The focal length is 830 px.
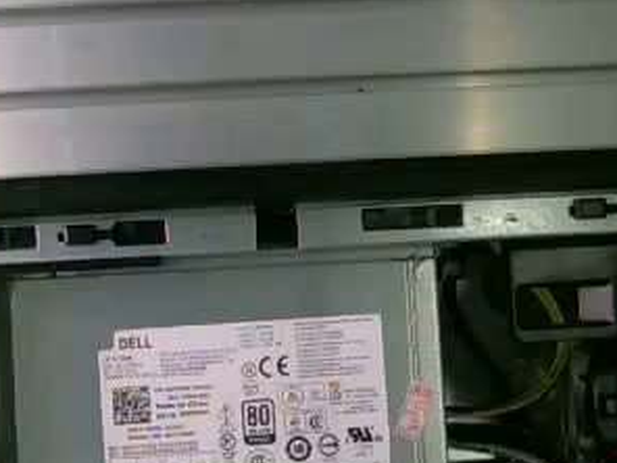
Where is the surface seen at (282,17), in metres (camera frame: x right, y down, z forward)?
(-0.013, -0.099, 0.397)

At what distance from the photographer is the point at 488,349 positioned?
388 millimetres

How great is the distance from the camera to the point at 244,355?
0.222 m

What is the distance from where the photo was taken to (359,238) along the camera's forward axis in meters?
0.221

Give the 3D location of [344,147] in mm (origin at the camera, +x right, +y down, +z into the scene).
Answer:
(16, -39, 394)

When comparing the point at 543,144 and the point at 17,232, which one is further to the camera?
the point at 543,144

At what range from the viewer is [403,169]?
224 millimetres

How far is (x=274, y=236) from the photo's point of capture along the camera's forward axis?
0.218 m

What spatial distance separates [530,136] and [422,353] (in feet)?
0.682

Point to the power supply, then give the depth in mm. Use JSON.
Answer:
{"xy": [207, 405], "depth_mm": 219}

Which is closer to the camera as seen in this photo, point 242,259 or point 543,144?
point 242,259

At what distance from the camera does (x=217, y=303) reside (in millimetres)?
222

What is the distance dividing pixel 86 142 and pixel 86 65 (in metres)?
0.036

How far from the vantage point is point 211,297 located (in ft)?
0.728

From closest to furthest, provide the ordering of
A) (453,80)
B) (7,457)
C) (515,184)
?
(7,457)
(515,184)
(453,80)

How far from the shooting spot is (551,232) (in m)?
0.228

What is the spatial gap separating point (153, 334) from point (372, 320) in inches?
2.34

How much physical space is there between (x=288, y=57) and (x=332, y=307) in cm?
19.8
